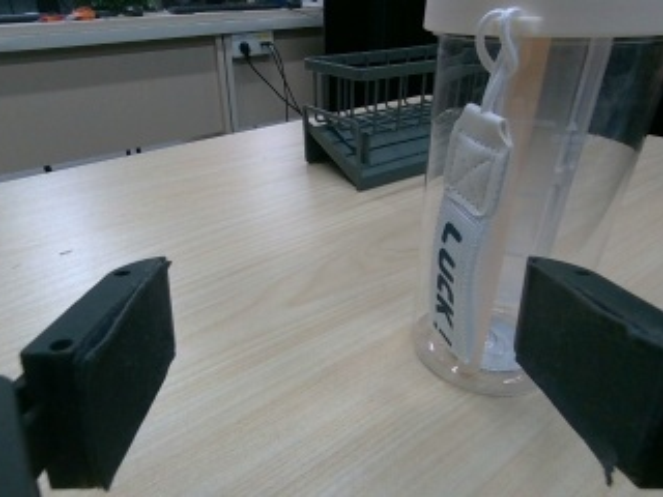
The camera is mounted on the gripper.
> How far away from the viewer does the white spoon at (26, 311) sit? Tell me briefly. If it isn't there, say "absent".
absent
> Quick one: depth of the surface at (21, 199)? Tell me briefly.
It's about 15.4 inches away.
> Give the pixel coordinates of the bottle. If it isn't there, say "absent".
(533, 208)
